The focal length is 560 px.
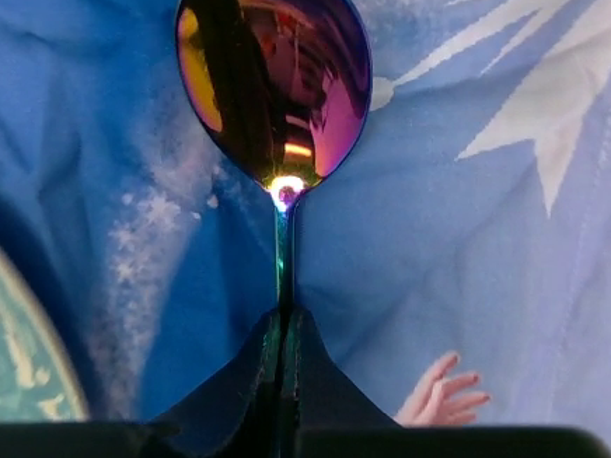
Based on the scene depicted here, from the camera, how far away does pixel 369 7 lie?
12.3cm

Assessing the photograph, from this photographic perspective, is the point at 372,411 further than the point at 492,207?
No

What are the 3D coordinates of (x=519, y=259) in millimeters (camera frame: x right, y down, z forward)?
(55, 8, 143)

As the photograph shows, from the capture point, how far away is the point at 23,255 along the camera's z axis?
0.14 metres

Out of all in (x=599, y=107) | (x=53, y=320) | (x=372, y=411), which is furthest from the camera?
(x=53, y=320)

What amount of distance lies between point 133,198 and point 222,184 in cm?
2.3

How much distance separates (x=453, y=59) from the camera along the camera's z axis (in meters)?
0.13

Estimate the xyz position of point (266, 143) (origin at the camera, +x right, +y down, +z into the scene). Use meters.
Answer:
(-0.008, -0.018, 0.118)

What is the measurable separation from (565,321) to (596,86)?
62 millimetres

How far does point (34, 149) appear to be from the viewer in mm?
137

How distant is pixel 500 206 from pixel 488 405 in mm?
60

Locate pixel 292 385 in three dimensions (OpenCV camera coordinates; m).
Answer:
(-0.002, 0.026, 0.092)

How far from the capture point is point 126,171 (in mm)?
137

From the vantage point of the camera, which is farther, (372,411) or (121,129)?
(121,129)

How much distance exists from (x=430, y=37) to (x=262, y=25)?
40 millimetres

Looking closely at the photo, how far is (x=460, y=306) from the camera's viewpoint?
0.484 feet

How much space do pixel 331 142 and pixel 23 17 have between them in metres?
0.08

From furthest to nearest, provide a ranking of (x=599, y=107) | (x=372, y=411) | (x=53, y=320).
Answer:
1. (x=53, y=320)
2. (x=599, y=107)
3. (x=372, y=411)

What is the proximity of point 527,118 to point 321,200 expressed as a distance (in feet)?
0.17

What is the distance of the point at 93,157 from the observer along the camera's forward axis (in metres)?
0.14

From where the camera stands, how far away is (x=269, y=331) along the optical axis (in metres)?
0.12

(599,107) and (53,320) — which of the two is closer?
(599,107)

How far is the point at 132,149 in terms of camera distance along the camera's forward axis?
0.14 meters
